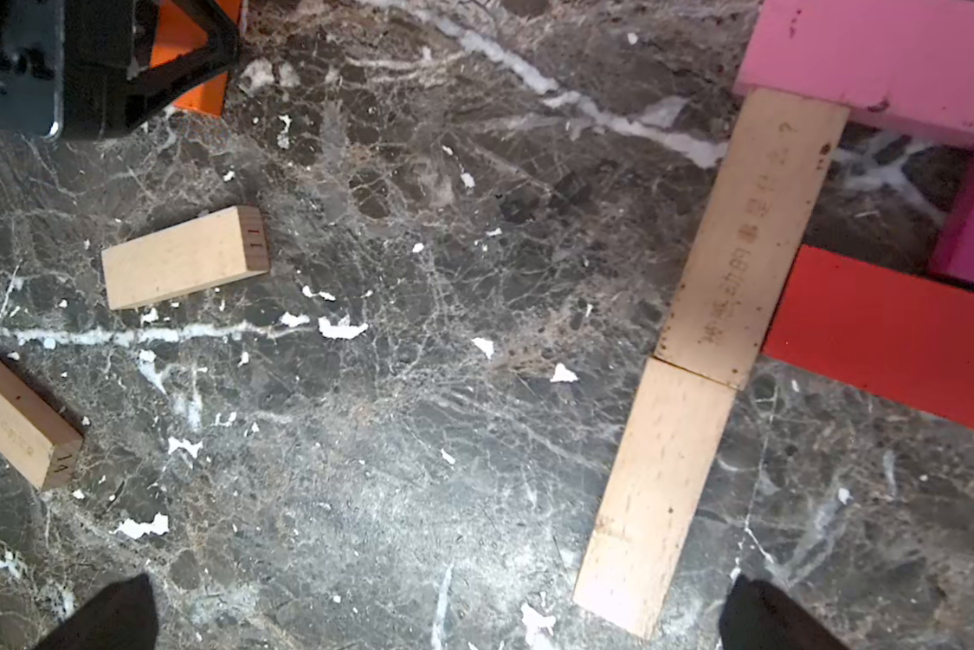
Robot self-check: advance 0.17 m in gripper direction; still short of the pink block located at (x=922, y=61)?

No

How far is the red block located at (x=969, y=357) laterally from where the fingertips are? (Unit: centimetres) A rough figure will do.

Right by 13 cm

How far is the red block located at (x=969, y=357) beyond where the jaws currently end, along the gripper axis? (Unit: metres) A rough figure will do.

0.06 m

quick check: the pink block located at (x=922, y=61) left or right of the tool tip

Right

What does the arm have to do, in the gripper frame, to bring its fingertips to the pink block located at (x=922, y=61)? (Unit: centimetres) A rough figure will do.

Right by 12 cm; up by 7 cm; forward by 9 cm

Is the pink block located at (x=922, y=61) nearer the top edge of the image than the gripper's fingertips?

Yes

